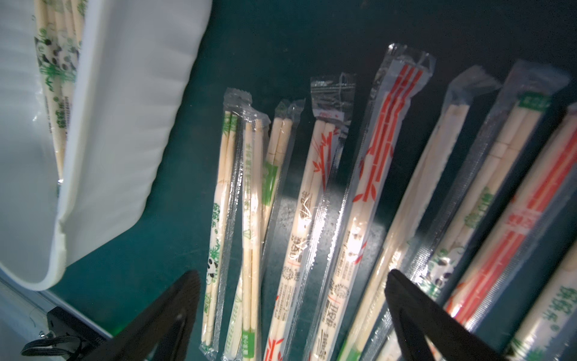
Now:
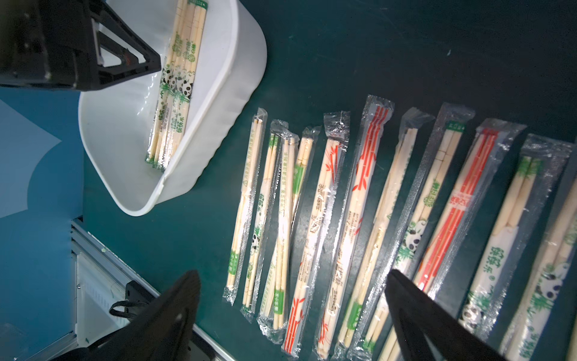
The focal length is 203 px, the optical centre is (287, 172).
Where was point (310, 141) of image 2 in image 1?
[288, 124]
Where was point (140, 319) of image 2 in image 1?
on the gripper
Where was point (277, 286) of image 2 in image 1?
[245, 326]
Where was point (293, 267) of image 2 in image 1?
[266, 303]
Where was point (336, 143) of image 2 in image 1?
[330, 129]
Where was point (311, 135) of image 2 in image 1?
[289, 115]
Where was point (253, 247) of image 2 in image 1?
[210, 275]
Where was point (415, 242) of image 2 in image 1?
[444, 276]
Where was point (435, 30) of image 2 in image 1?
out of view
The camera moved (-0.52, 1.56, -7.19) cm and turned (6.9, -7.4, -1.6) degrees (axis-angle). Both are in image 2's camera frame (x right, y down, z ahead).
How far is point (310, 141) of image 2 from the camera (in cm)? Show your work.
Same point in image 1: (288, 124)
Lens distortion: small
Corrected for the turn = (288, 124) rotated by (-6.9, 7.4, 1.6) degrees = (315, 149)
Parallax in y = 149 − 141 = 8 px, too small to triangulate
Depth ≈ 19.4 cm
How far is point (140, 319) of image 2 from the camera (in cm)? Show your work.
Same point in image 1: it moves with the camera, so can't triangulate
Depth ≈ 6.4 cm
